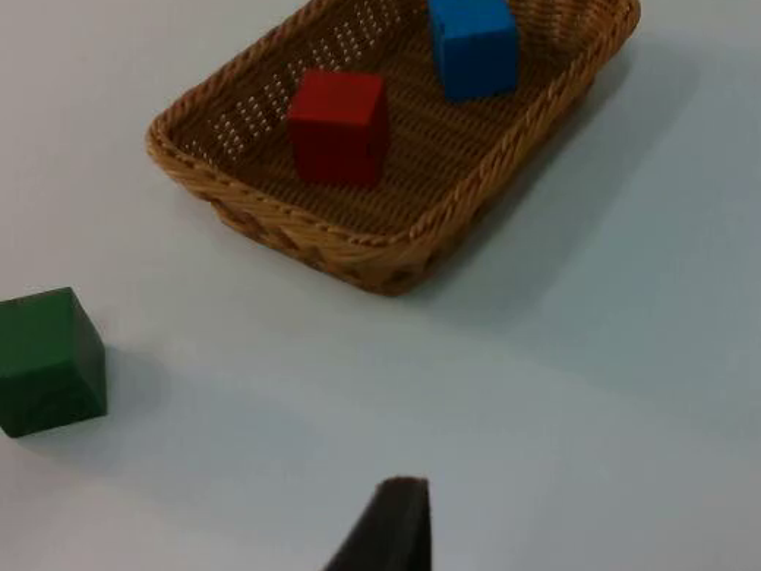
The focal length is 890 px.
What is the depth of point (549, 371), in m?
0.473
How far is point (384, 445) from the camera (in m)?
0.447
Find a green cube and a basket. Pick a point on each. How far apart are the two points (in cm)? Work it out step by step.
Green cube: at (47, 362), depth ≈ 42.9 cm
Basket: at (483, 185), depth ≈ 47.8 cm
Difference in the image plane ≈ 22.8 cm
Depth difference = 47.8 - 42.9 = 4.9 cm
Straight-line distance = √(difference in the image plane² + depth difference²) = √(22.8² + 4.9²) = 23.3 cm
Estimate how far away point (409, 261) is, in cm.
45.7
